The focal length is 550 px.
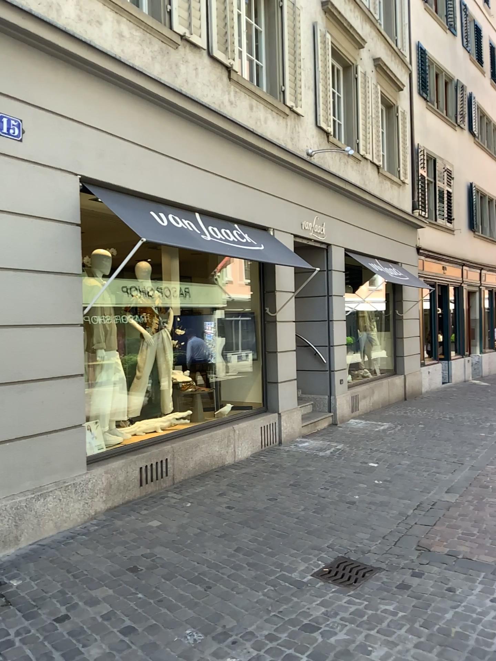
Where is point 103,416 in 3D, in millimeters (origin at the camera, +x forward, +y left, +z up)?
(4801, 1270, -760)

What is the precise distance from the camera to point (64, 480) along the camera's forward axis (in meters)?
4.28

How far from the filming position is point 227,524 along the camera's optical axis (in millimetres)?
4348

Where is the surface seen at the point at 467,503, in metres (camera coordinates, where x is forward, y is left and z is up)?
(4.77, -1.89, -1.52)

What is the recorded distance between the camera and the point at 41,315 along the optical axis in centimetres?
413

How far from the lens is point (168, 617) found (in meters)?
3.04

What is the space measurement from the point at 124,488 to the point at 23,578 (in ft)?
4.66

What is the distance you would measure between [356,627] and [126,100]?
437 cm

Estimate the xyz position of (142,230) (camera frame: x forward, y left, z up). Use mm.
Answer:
(4844, 940, 869)

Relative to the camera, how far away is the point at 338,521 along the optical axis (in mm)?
4461

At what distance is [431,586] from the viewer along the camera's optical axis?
336 cm

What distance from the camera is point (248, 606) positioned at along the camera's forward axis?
3.15 m

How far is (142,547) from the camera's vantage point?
12.8ft

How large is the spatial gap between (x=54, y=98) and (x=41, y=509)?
10.2ft

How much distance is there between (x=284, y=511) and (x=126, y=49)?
162 inches

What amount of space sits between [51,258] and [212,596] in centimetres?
265

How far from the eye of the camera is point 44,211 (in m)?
4.16

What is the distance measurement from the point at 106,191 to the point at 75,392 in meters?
1.68
